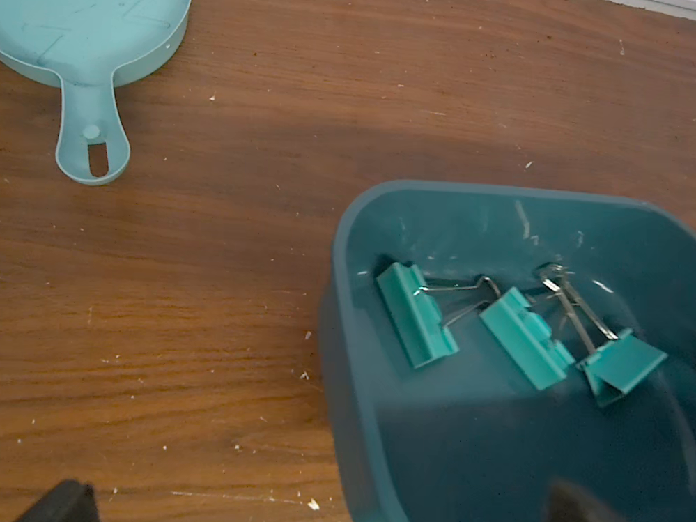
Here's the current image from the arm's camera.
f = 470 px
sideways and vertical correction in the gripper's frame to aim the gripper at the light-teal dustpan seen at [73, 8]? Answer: To line the gripper up with the light-teal dustpan seen at [73, 8] in its own frame, it should move 16.5 cm left and 6.3 cm up.
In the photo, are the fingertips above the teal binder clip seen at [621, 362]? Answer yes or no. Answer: No.
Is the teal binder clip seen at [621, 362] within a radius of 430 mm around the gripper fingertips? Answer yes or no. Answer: yes
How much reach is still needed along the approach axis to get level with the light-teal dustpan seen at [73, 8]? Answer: That'd be 28.8 cm.
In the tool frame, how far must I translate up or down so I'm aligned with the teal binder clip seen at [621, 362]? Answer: The up/down move of the end effector in its own frame that lines it up with the teal binder clip seen at [621, 362] is 11.4 cm down.
